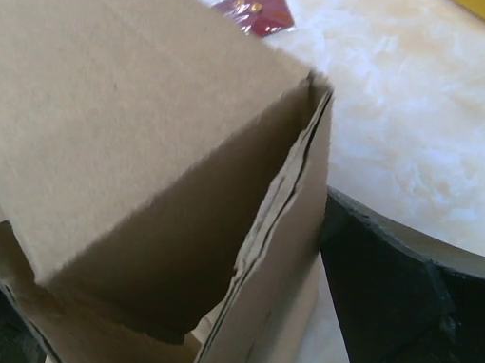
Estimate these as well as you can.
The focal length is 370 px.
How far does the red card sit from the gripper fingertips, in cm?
23.0

